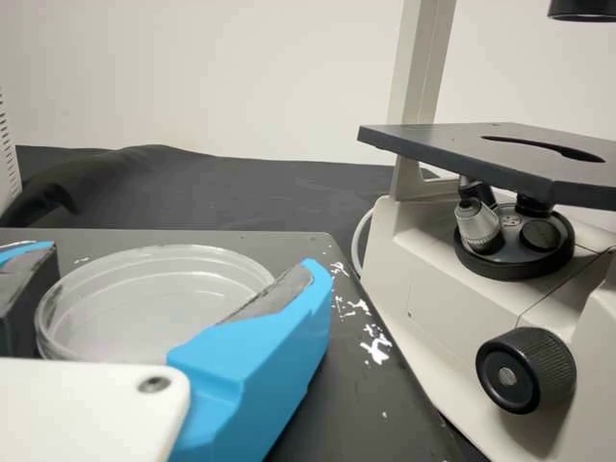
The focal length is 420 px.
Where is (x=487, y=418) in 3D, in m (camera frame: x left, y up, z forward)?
(-0.117, -0.123, 0.277)

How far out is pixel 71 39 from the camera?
0.87 meters

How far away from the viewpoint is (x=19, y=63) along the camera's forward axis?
89.1 centimetres

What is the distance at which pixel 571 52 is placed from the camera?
2.642 feet

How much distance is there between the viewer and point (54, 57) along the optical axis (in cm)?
88.5

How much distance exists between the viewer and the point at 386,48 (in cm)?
86.0

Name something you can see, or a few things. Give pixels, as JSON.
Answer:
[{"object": "dish", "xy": [145, 298]}]

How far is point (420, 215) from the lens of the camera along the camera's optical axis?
357 mm

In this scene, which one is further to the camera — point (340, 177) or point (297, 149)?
point (297, 149)

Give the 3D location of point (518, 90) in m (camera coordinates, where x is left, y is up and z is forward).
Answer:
(-0.420, 0.279, 0.849)

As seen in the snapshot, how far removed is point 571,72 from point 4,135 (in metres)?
0.95

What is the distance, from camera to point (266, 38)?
2.817 ft

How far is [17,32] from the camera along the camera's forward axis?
0.87 m

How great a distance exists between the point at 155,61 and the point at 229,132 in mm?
203

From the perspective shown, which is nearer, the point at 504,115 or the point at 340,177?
the point at 340,177

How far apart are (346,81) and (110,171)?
0.51 meters

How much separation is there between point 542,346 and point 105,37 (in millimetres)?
954
